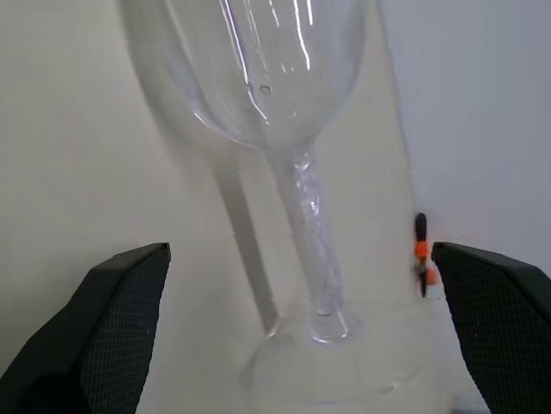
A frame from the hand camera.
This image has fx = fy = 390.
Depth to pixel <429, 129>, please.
58.8 centimeters
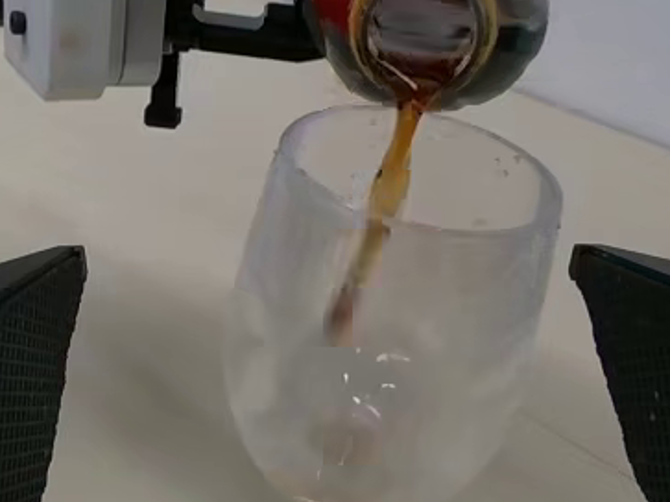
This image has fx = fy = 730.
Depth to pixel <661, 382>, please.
8.8 centimeters
